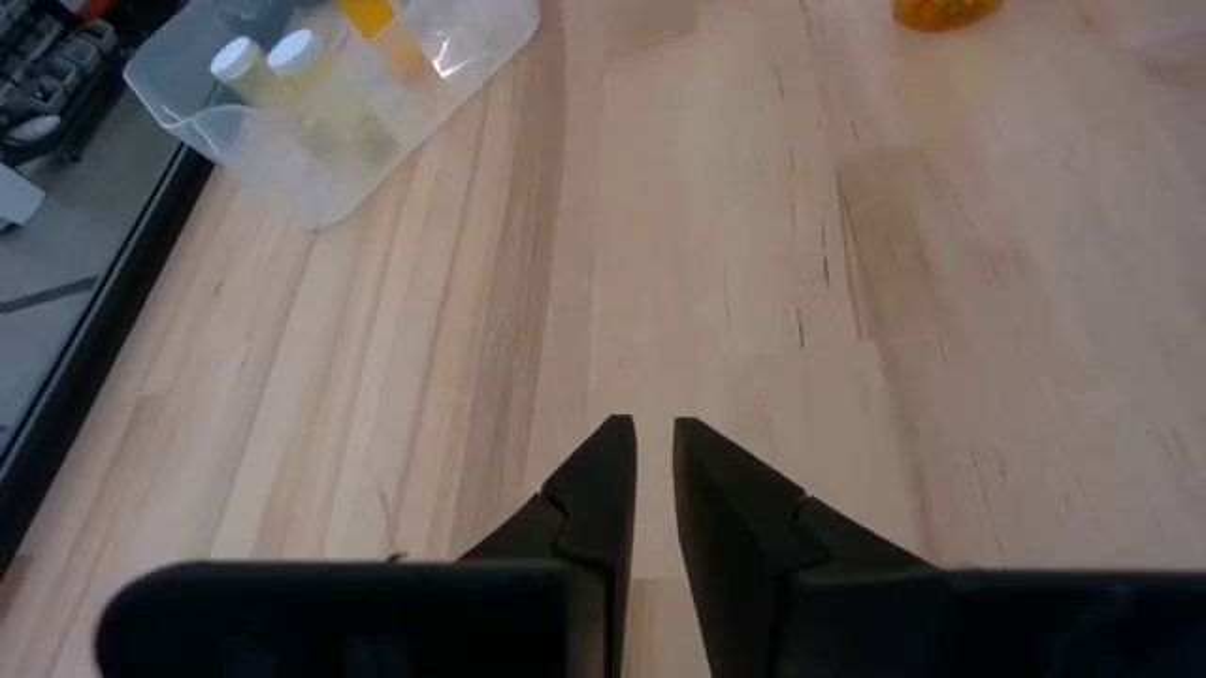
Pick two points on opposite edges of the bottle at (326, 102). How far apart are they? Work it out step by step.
Actual size: about 2.9 cm
Opposite edges: (305, 115), (358, 85)
Size in the image = sqrt((358 - 305)^2 + (115 - 85)^2) = 61 px
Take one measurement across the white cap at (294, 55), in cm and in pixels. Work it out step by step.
Actual size: about 2.5 cm
Opposite edges: (277, 73), (314, 36)
Size in the image = sqrt((314 - 277)^2 + (73 - 36)^2) = 52 px
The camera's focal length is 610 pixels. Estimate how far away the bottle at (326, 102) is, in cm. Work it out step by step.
Distance from the camera = focal length * actual size / size in the image = 610 * 2.9 / 61 = 29.0 cm
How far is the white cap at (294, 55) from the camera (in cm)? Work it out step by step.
Distance from the camera = focal length * actual size / size in the image = 610 * 2.5 / 52 = 29.3 cm
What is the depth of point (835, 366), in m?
0.18
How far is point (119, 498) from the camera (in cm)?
28.4
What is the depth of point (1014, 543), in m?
0.15
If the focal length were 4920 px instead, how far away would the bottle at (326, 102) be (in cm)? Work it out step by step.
Distance from the camera = focal length * actual size / size in the image = 4920 * 2.9 / 61 = 233.9 cm
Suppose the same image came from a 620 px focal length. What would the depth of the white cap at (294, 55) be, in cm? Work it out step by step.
Distance from the camera = focal length * actual size / size in the image = 620 * 2.5 / 52 = 29.8 cm
